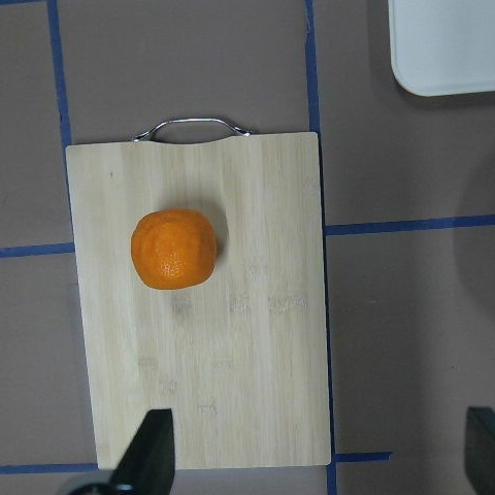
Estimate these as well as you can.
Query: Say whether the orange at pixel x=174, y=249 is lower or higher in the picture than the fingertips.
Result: Higher.
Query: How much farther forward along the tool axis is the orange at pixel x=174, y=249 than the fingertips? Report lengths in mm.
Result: 237 millimetres.
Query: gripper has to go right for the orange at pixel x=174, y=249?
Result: No.
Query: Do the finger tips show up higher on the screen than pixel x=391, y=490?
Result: Yes.
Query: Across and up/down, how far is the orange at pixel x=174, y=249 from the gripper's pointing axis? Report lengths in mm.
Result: Left 99 millimetres and up 31 millimetres.
